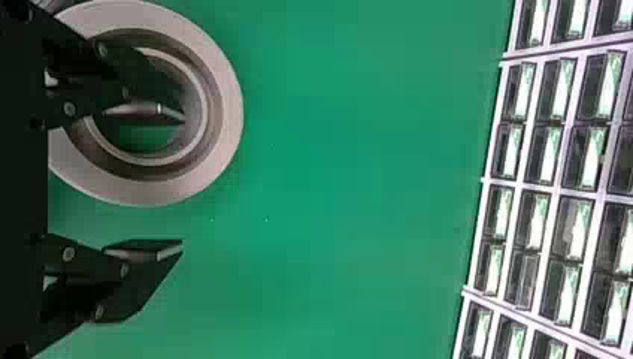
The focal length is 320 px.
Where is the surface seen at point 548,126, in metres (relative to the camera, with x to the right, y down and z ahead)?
(0.283, -0.069, 0.391)

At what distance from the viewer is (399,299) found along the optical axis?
38.7 cm

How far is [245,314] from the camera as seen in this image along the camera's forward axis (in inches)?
10.62

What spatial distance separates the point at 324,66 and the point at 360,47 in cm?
4.6

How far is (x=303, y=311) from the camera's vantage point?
30.3 centimetres

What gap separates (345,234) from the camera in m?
0.321

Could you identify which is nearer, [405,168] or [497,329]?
[405,168]

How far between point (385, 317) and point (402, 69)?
0.914ft

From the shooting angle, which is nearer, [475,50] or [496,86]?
[475,50]

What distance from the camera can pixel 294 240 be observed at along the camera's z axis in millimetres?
286

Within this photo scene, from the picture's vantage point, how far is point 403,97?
34.1cm

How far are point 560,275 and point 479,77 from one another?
0.263 m

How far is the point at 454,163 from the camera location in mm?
414

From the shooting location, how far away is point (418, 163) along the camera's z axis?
373 mm

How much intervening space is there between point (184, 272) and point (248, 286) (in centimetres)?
5.4

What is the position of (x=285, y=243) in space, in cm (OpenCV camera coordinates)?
(-2.8, 5.2, 28.1)

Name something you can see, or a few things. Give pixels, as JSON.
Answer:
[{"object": "ring", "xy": [224, 105]}]

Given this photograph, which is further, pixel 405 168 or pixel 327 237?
pixel 405 168
